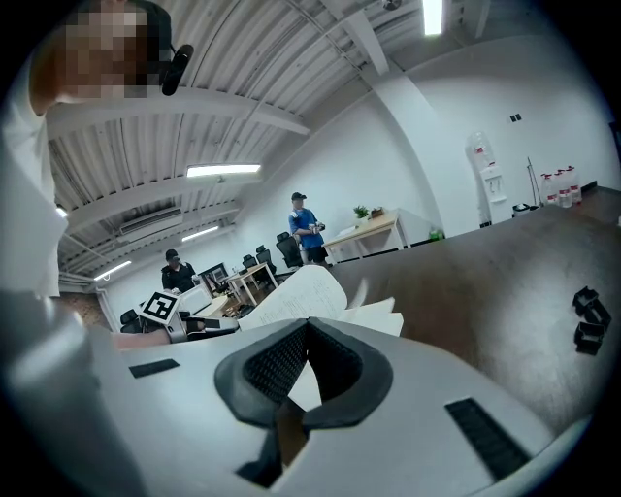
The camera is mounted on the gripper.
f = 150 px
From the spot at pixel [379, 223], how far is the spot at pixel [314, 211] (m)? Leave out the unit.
1.73
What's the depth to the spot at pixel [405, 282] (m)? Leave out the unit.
0.41
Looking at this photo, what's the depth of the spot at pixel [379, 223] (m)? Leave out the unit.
1.58
